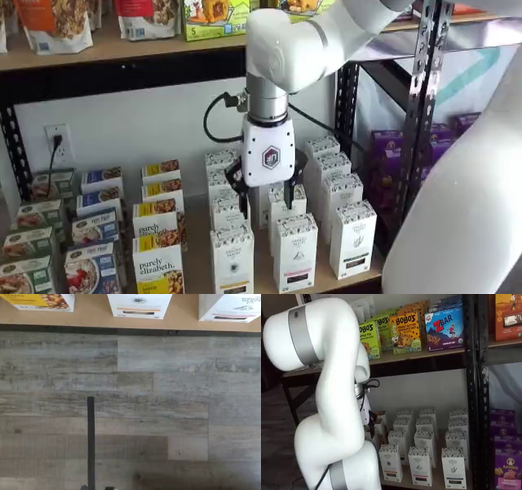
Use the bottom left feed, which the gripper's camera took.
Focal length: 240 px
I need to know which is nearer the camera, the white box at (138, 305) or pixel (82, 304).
The white box at (138, 305), by the look of it.
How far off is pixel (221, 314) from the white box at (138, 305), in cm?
That's roughly 17.9 centimetres.
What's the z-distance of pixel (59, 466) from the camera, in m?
0.671 metres.
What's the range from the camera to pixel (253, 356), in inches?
Its depth is about 26.0 inches.
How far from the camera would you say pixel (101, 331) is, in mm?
Close to 663 millimetres.
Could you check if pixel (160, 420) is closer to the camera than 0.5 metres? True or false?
False.
